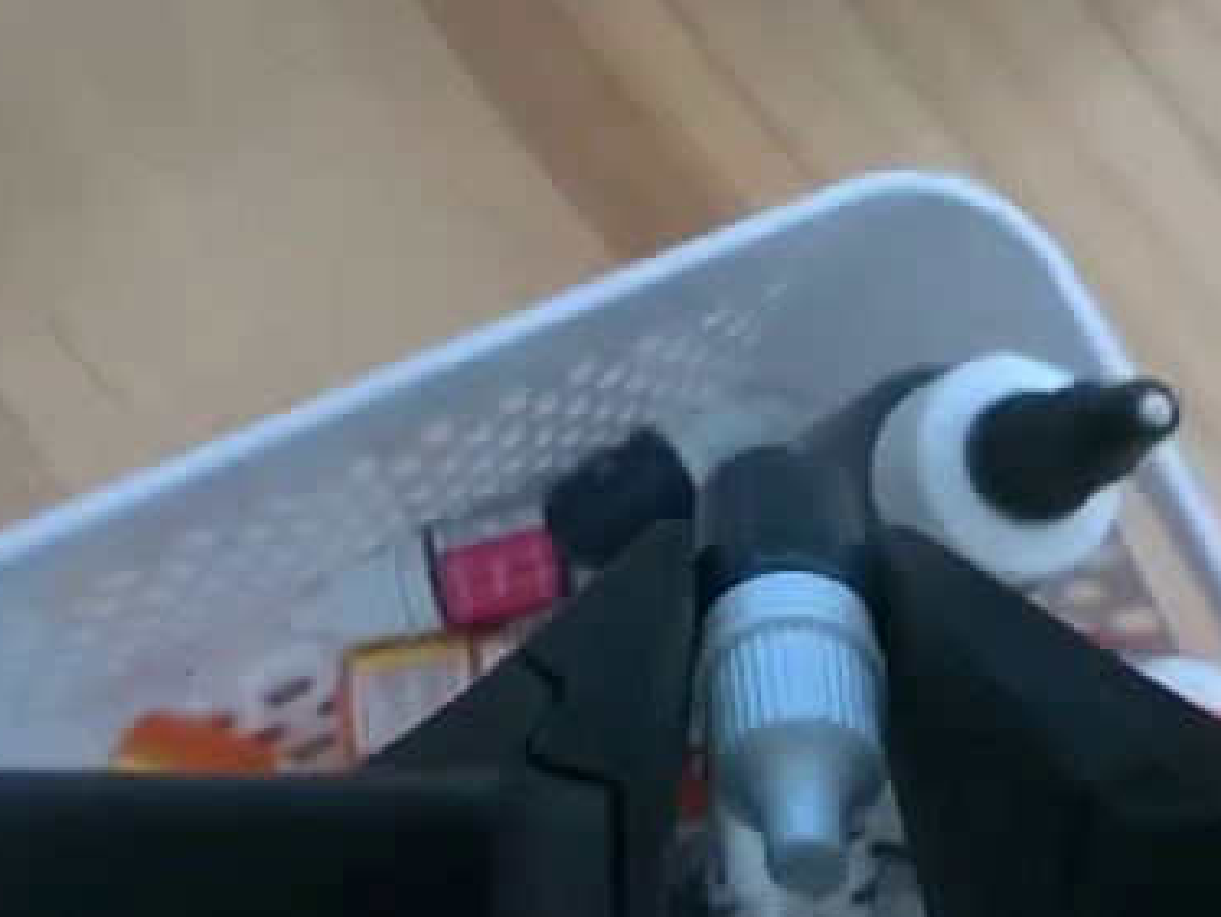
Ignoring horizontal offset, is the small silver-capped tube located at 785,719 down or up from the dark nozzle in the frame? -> Down
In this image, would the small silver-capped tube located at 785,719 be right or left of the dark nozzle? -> Left
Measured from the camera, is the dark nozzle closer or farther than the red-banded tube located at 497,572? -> Closer
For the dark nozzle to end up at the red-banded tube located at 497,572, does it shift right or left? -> Left
